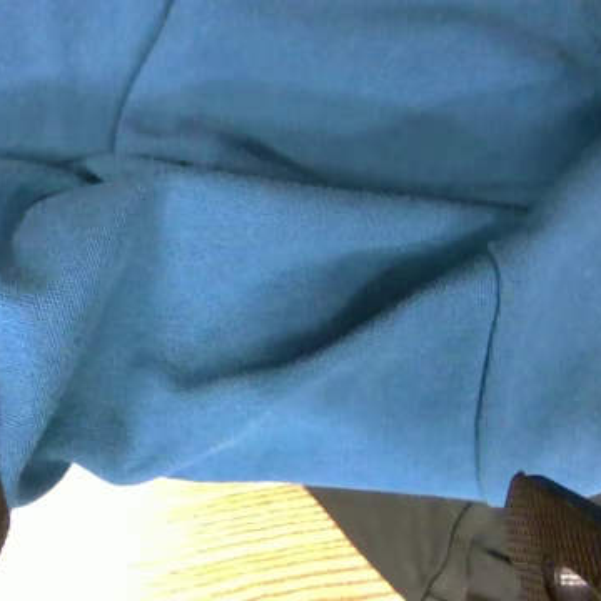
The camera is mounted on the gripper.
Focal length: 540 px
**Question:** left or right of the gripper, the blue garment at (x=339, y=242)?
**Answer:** right

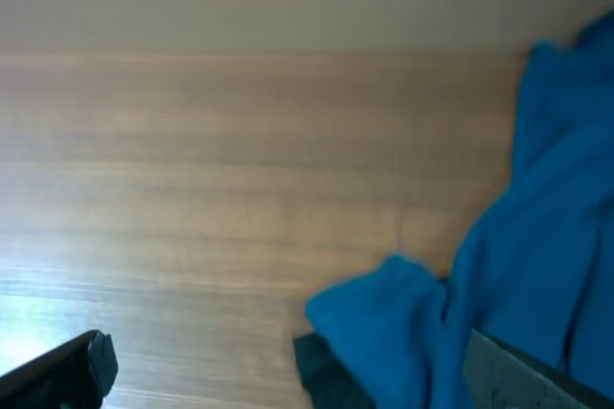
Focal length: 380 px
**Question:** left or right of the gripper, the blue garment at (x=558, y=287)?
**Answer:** right

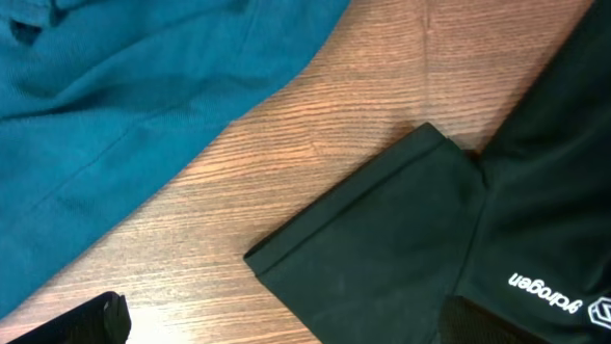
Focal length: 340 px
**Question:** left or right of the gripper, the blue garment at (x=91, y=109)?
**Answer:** left

